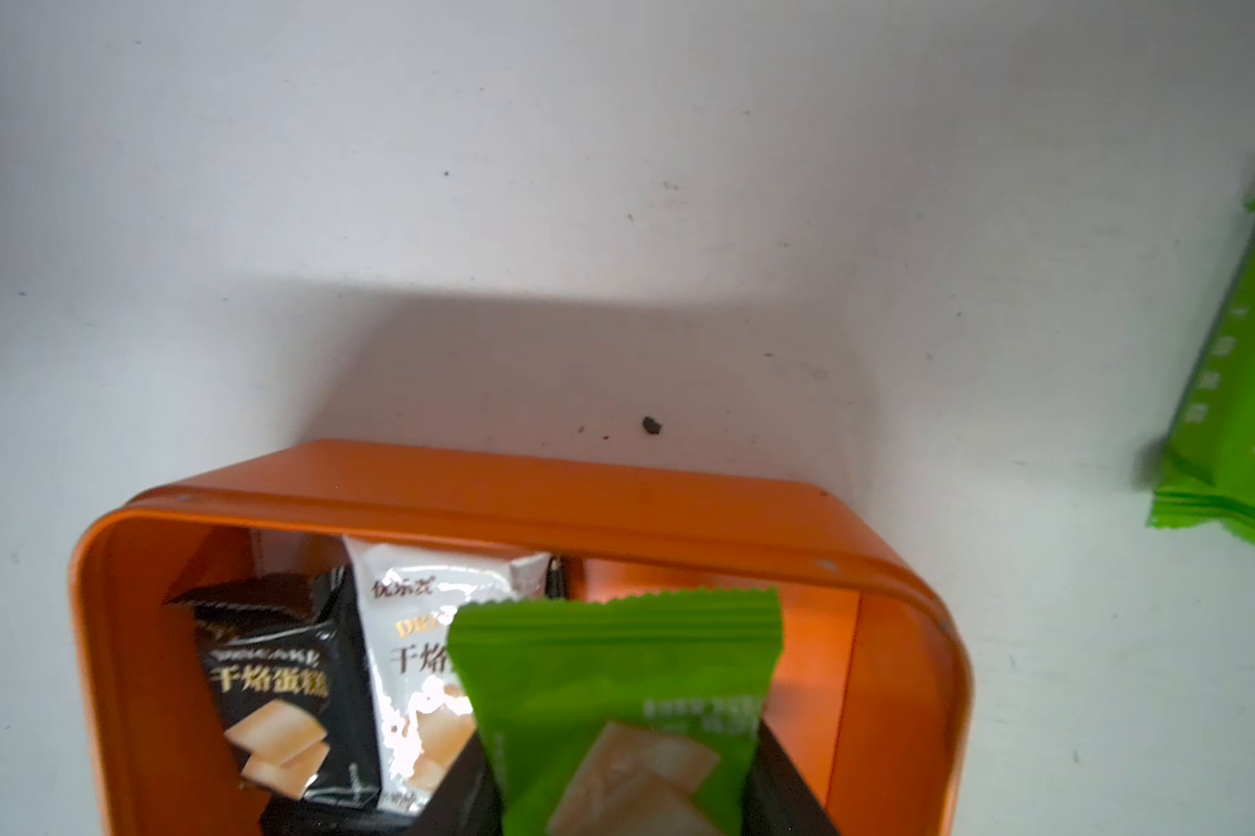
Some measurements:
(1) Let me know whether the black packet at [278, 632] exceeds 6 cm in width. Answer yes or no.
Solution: no
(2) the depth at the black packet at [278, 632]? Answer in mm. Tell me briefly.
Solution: In camera coordinates, the black packet at [278, 632] has a depth of 129 mm.
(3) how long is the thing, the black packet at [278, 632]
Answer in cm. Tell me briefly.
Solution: The longest side of the black packet at [278, 632] is approximately 6.1 cm.
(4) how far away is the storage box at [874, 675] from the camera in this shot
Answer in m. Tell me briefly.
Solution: The range from the camera to the storage box at [874, 675] is 0.141 m.
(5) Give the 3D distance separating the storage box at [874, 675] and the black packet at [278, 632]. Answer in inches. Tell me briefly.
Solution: The storage box at [874, 675] and the black packet at [278, 632] are 6.2 in apart.
